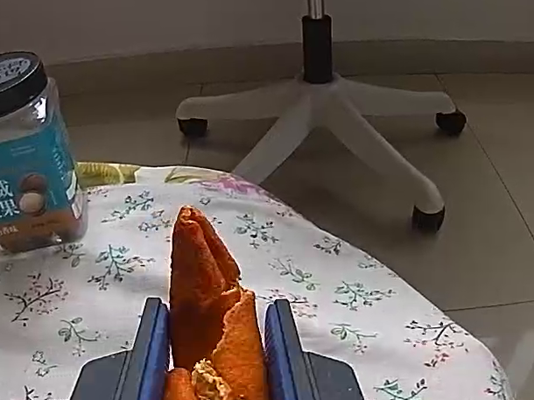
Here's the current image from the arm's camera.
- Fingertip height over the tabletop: 20 centimetres
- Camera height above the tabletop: 30 centimetres
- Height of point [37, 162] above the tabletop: 9 centimetres
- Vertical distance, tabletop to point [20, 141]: 11 centimetres
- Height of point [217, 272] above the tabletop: 22 centimetres
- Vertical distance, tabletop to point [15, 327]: 0 centimetres
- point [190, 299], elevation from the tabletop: 22 centimetres
